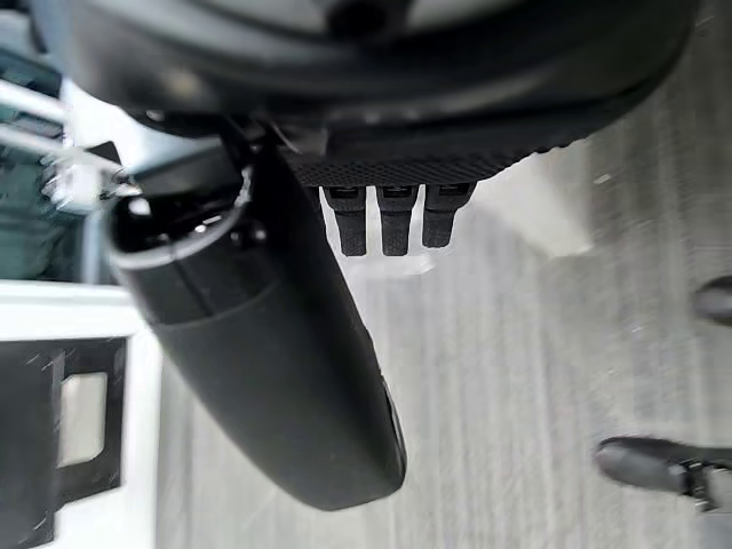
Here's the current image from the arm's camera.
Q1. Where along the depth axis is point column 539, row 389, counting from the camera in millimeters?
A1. 589

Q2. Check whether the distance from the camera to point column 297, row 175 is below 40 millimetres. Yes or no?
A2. no

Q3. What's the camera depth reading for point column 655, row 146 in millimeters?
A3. 513

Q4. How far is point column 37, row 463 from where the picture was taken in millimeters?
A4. 919

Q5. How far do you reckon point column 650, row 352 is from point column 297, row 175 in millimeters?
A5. 614

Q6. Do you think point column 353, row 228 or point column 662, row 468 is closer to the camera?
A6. point column 353, row 228

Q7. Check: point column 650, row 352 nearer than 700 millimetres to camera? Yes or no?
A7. yes

